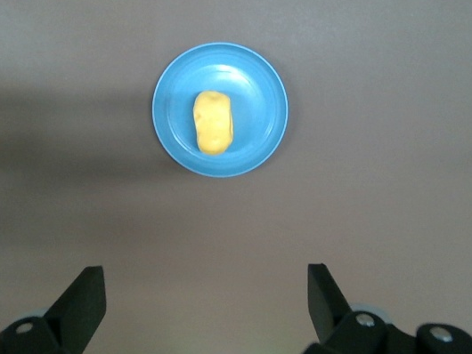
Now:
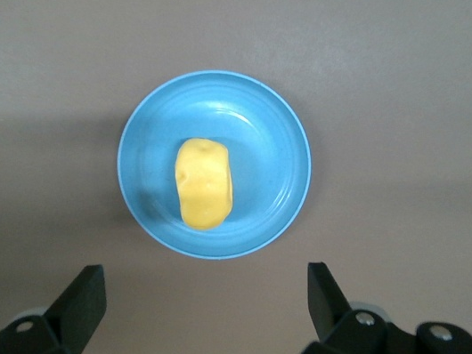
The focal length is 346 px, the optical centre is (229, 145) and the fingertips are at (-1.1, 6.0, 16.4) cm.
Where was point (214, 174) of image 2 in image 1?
[221, 115]
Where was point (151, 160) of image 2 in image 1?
[176, 108]
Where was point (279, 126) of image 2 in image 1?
[266, 83]
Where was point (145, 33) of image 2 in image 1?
[170, 15]
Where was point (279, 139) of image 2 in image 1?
[266, 92]
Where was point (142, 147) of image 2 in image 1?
[169, 98]
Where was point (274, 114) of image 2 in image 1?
[263, 74]
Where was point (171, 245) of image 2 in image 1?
[190, 167]
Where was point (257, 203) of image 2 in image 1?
[250, 138]
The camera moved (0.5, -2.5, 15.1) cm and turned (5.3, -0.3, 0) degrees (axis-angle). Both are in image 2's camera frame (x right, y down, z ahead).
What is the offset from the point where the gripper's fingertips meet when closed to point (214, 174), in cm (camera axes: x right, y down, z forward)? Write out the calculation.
Same point in image 1: (221, 115)
Lens distortion: small
With the camera's turn undone = (221, 115) rotated by (-5.3, 0.3, 0) degrees = (223, 147)
Shift in y = 147 - 174 = -27 px
Pixels from centre = 147 - 145 = 2 px
Depth = (focal length * move down - pixels from centre * move ahead) / shift = (346 * (-2.5) - 2 * 15.1) / (-27) = (-865 - 30.2) / (-27) = -895.2 / (-27) = 33.2 cm
Right of the camera = (x - centre x) * depth / focal length = (214 - 229) * 33.2 / 346 = -1.4 cm
Down from the camera = (y - centre y) * depth / focal length = (174 - 145) * 33.2 / 346 = 2.8 cm
Offset = (right, down, depth) - fingertips = (-1.4, 2.8, 33.2) - (-1.1, 6.0, 16.4) = (-0.3, -3.2, 16.8) cm
Would the fingertips close on that exact spot? no
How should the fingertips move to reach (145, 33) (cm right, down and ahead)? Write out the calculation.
Same point in image 1: (170, 15)
Lens distortion: small
With the camera's turn undone = (170, 15) rotated by (-5.3, 0.3, 0) degrees = (174, 50)
Shift in x = 174 - 145 = 29 px
Pixels from centre = 174 - 229 = -55 px
Depth = (focal length * move right - pixels from centre * move ahead) / shift = (346 * 0.5 - (-55) * 15.1) / 29 = (173 - (-830.5)) / 29 = 1003.5 / 29 = 34.6 cm
Right of the camera = (x - centre x) * depth / focal length = (145 - 229) * 34.6 / 346 = -8.4 cm
Down from the camera = (y - centre y) * depth / focal length = (33 - 145) * 34.6 / 346 = -11.2 cm
Offset = (right, down, depth) - fingertips = (-8.4, -11.2, 34.6) - (-1.1, 6.0, 16.4) = (-7.3, -17.2, 18.2) cm
Would the fingertips close on that exact spot? no
